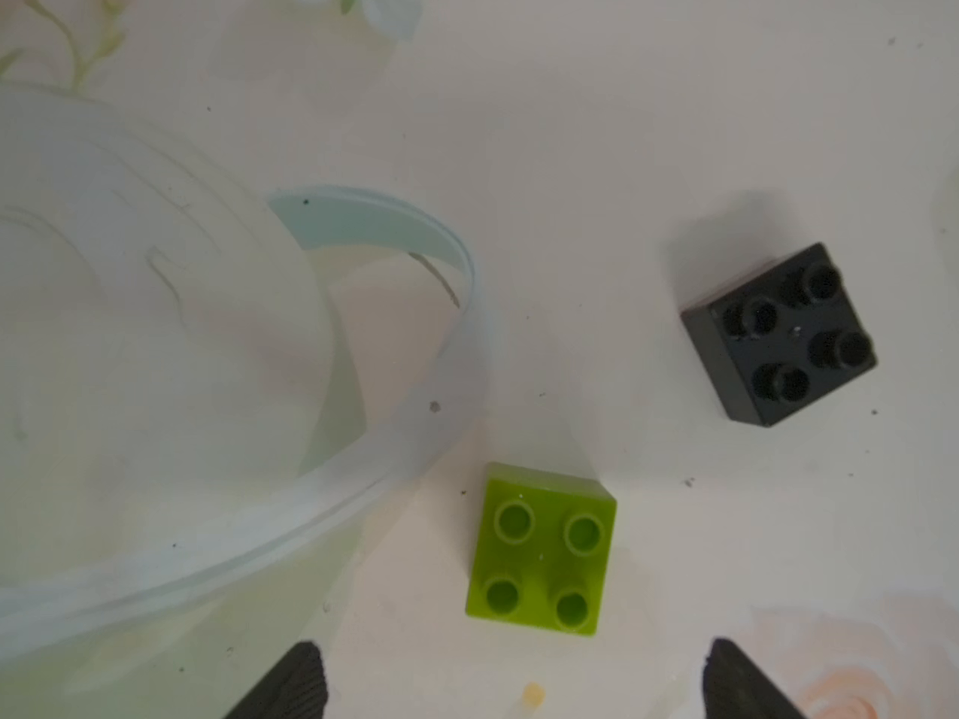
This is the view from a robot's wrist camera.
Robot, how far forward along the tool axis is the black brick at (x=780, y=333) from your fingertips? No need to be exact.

Approx. 6 centimeters.

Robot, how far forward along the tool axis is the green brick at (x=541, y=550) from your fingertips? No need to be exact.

Approx. 3 centimeters.

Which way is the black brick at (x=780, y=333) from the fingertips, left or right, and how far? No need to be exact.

Right by 7 centimeters.

